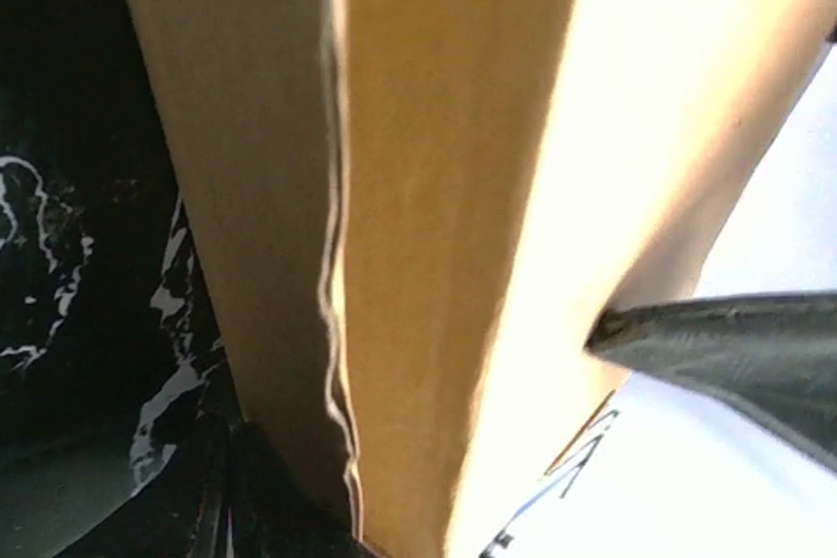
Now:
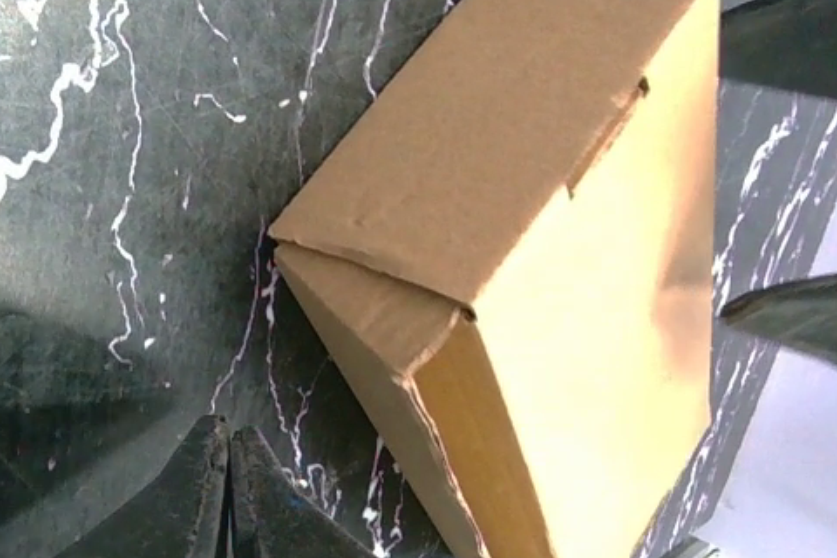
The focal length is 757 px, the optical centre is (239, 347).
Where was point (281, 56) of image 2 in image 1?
out of view
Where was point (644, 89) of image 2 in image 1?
out of view
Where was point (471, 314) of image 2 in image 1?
out of view
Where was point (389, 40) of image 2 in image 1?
out of view
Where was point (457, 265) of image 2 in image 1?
out of view
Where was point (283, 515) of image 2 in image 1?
on the gripper
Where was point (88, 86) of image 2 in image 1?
out of view
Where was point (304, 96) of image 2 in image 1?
out of view
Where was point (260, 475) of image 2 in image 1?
on the gripper
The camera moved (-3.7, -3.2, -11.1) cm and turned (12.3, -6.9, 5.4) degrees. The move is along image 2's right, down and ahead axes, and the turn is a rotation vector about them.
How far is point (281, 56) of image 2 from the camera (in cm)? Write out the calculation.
Same point in image 1: out of view, so can't triangulate
Depth: about 14.7 cm
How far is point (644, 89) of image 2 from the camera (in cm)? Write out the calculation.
Same point in image 1: out of view, so can't triangulate
Depth: about 14.4 cm
